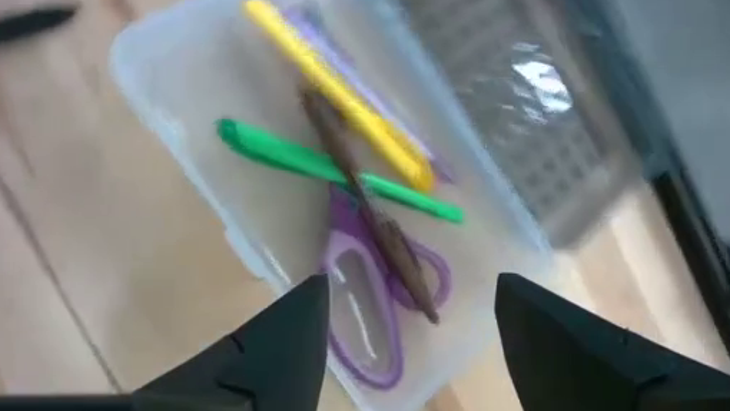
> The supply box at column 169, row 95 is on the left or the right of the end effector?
left
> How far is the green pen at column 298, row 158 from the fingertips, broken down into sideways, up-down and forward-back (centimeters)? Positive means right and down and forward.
[-5.4, -0.2, 14.2]
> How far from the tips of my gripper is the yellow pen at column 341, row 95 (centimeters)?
17.8
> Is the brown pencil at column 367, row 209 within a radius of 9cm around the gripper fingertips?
No.
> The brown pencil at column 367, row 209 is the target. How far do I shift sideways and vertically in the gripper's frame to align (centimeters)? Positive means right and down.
[-1.9, 2.5]
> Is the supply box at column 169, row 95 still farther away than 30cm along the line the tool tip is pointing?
No.
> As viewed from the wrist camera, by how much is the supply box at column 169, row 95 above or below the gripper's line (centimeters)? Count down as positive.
-3.4
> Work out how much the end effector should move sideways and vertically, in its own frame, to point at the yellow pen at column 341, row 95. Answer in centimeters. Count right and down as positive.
[-3.3, -3.1]
